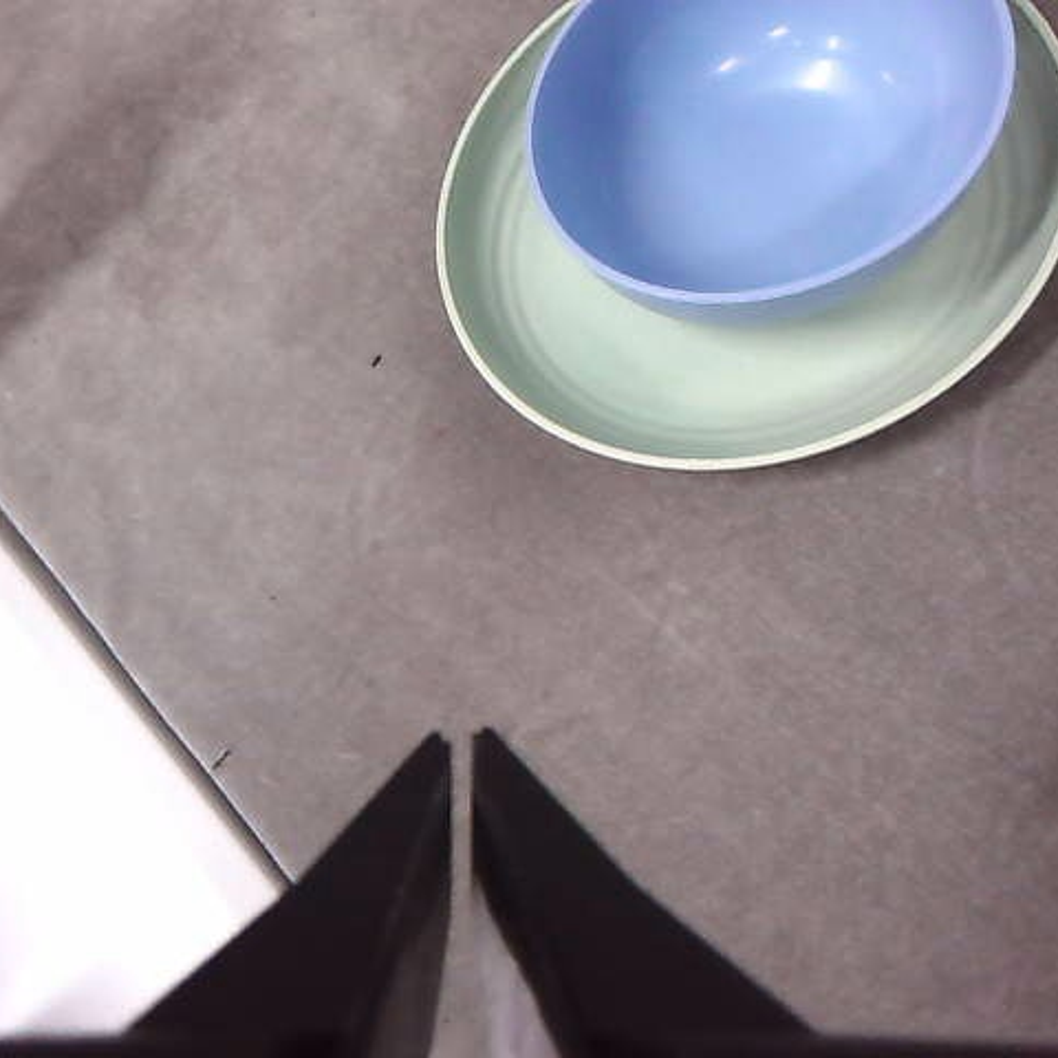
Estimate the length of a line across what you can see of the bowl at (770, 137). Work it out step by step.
Physical size ≈ 12.8 cm
Edge pixels: (530, 160), (984, 160)
Apparent size = 984 − 530 = 454 px
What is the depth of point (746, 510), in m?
0.312
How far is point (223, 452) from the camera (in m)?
0.392
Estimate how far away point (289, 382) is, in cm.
39.0
